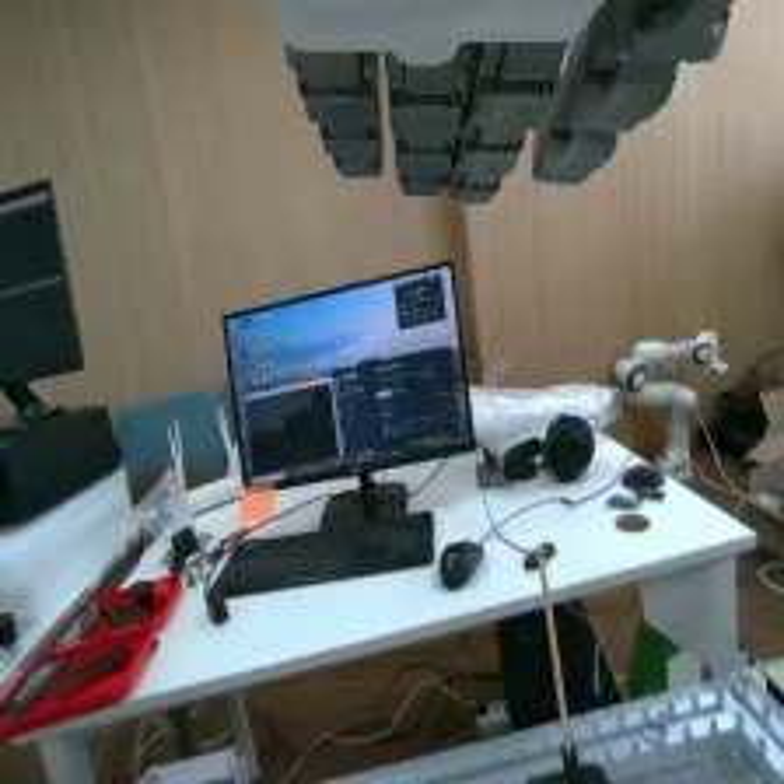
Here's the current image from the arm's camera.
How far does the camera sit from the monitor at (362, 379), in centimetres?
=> ~106.7 centimetres
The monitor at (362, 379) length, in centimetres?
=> ~52.7 centimetres
